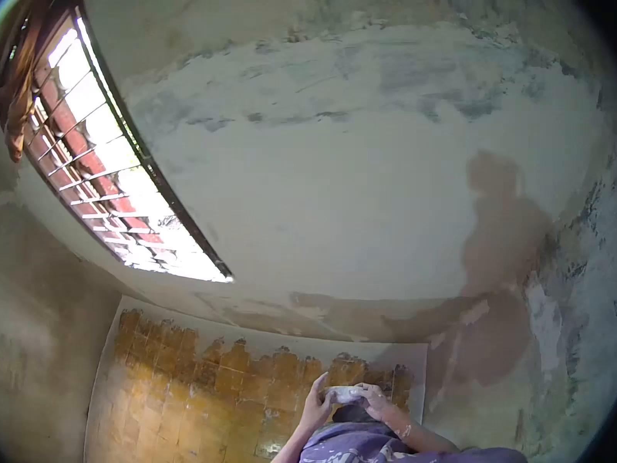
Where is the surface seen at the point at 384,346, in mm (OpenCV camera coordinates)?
(554, 821, 1501)

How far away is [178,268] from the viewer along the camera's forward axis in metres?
0.960

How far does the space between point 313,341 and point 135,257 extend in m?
1.282

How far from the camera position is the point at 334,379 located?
1.339 meters

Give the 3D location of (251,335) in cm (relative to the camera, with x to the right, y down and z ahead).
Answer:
(-40.8, 76.5, 159.2)

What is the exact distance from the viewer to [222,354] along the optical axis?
150.4cm

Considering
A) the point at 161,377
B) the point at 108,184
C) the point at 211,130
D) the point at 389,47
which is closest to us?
the point at 389,47

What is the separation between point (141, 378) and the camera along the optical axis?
1.305m

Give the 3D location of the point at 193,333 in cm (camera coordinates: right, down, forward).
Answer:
(-90.8, 81.9, 160.4)

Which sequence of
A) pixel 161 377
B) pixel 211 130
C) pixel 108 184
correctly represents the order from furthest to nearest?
1. pixel 161 377
2. pixel 108 184
3. pixel 211 130

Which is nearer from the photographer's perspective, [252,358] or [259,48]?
[259,48]

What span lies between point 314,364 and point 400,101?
1551mm

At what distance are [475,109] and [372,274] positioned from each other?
1.794 ft

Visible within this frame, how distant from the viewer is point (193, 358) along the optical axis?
4.892 feet

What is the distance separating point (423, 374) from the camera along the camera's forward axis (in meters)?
1.272

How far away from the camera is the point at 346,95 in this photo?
0.297 metres

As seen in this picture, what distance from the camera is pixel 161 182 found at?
1.726 ft

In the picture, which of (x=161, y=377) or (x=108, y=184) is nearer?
(x=108, y=184)

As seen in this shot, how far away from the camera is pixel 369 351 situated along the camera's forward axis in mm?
1489

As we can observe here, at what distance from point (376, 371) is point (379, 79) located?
1.604 metres

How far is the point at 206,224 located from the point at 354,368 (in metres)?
1.354

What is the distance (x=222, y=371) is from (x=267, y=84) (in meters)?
1.768
